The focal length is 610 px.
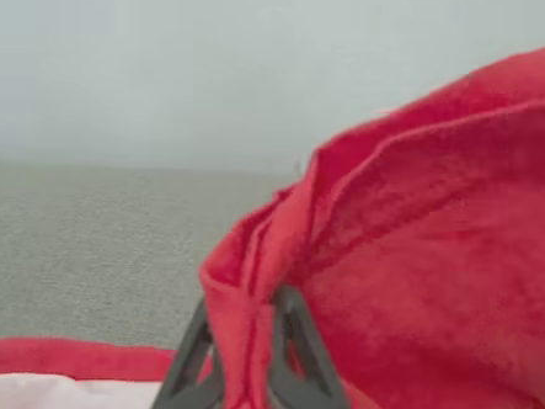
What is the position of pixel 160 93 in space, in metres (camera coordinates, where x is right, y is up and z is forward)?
(-0.105, 0.102, 0.580)

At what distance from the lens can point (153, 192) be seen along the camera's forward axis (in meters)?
0.423

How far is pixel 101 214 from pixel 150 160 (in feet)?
0.748

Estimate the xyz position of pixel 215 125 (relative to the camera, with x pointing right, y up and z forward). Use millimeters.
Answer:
(-54, 73, 579)

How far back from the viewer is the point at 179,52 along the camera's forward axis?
55.4cm

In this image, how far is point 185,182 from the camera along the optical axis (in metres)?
0.434

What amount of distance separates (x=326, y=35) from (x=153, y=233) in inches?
9.30

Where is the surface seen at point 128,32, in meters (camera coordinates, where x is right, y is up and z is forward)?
(-0.129, 0.151, 0.560)

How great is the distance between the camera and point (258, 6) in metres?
0.513

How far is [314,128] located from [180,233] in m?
0.223

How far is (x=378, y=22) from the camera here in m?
0.491

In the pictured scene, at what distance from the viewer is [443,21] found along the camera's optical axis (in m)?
0.476

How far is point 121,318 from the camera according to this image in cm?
29.6

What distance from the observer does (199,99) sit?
572 millimetres

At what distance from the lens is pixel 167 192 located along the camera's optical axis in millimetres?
420

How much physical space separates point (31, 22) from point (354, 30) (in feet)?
0.996

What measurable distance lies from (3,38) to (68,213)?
283 millimetres
